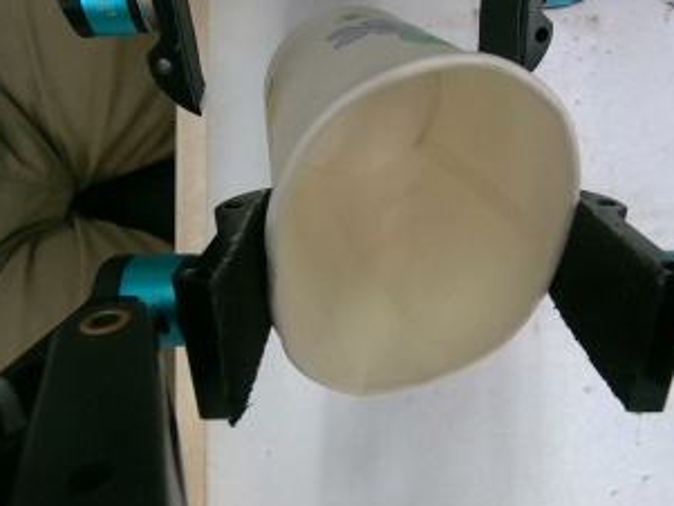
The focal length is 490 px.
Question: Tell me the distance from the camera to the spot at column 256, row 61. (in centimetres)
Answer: Its depth is about 25.0 cm.

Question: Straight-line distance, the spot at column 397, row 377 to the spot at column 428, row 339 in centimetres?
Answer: Roughly 1.2 cm in a straight line.

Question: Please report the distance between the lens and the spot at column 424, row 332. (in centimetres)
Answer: 11.2 cm or so.

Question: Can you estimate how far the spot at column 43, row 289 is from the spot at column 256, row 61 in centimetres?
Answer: Estimated: 21.1 cm.

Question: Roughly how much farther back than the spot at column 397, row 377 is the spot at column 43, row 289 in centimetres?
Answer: It's 22.7 cm farther away.

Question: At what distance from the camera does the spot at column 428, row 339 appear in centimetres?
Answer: It's about 11.1 cm away.

